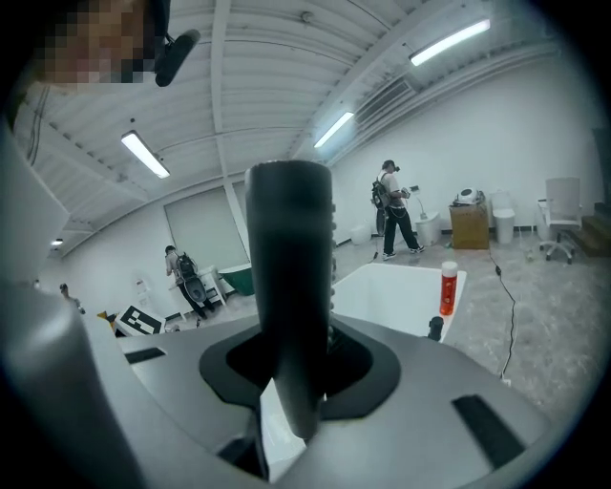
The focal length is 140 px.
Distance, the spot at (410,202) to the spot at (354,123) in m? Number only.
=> 2.19
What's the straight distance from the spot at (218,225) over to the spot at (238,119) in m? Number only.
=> 2.45
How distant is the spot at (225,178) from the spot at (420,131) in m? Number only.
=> 4.47
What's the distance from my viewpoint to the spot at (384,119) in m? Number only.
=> 2.14
